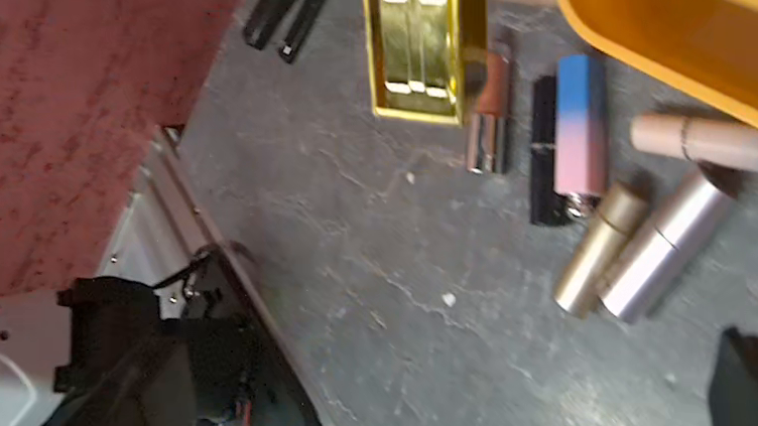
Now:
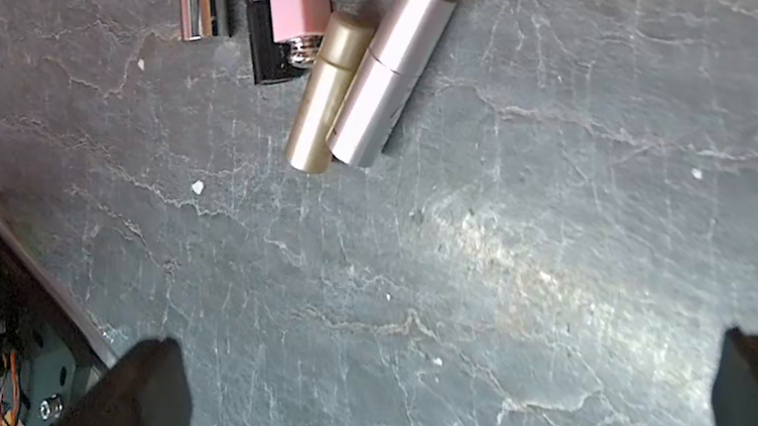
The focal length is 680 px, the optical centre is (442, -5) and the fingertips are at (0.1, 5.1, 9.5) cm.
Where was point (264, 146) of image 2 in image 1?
[521, 279]
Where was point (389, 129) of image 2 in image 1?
[657, 296]
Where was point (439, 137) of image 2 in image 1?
[703, 315]
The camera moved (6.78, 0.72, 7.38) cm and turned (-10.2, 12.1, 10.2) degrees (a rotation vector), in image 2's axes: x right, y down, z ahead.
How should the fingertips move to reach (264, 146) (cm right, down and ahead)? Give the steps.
Same point in image 1: (521, 279)
Lens distortion: small
Corrected for the turn = (521, 279) rotated by (10.2, -12.1, -10.2) degrees = (413, 139)
Shift in x = 413 - 264 = 149 px
Pixels from centre = 413 - 442 = -29 px
Depth = (focal length * move right - pixels from centre * move ahead) / shift = (680 * 6.78 - (-29) * 7.38) / 149 = (4610.4 - (-214.02)) / 149 = 4824.42 / 149 = 32.4 cm
Right of the camera ~ -8.4 cm
Down from the camera ~ 6.7 cm
Offset = (right, down, depth) - fingertips = (-8.4, 6.7, 32.4) - (0.1, 5.1, 9.5) = (-8.5, 1.6, 22.9) cm
Would closing now pinch that exact spot? no
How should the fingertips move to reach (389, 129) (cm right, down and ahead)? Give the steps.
Same point in image 1: (657, 296)
Lens distortion: small
Corrected for the turn = (657, 296) rotated by (10.2, -12.1, -10.2) degrees = (534, 125)
Shift in x = 534 - 389 = 145 px
Pixels from centre = 534 - 442 = 92 px
Depth = (focal length * move right - pixels from centre * move ahead) / shift = (680 * 6.78 - 92 * 7.38) / 145 = (4610.4 - 678.96) / 145 = 3931.44 / 145 = 27.1 cm
Right of the camera ~ -2.1 cm
Down from the camera ~ 5.0 cm
Offset = (right, down, depth) - fingertips = (-2.1, 5.0, 27.1) - (0.1, 5.1, 9.5) = (-2.2, -0.1, 17.6) cm
Would closing now pinch that exact spot? no
